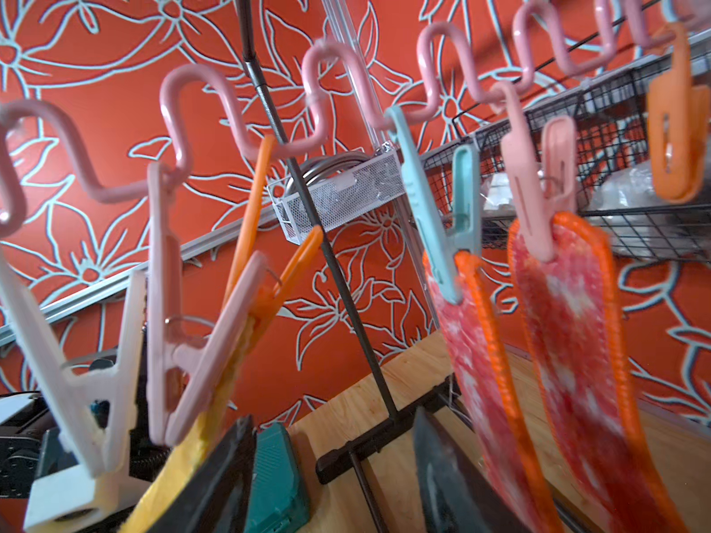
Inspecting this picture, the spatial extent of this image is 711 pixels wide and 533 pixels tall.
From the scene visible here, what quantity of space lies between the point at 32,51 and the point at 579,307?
2.785 feet

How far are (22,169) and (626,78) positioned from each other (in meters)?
0.89

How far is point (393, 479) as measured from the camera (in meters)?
0.47

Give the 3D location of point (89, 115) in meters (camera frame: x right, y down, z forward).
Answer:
(-0.507, -0.269, 0.525)

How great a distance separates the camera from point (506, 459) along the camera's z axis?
0.13 meters

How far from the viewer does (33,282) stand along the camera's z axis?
20.43 inches

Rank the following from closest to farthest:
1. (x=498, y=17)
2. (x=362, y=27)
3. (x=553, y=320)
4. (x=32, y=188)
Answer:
(x=553, y=320) → (x=498, y=17) → (x=32, y=188) → (x=362, y=27)

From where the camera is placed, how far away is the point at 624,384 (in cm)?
11.7

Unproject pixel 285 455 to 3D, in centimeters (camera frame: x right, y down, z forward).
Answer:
(-12.2, 30.1, 50.8)

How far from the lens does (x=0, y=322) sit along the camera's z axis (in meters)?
0.51

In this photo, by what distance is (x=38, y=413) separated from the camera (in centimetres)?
26.2

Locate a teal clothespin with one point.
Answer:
(438, 221)

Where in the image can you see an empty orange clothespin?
(673,114)

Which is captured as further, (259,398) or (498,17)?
(259,398)

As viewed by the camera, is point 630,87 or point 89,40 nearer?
point 630,87

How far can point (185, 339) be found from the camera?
0.11 metres

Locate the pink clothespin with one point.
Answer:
[193, 365]

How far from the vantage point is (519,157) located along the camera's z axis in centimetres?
12.2

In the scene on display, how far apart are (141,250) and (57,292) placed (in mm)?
163
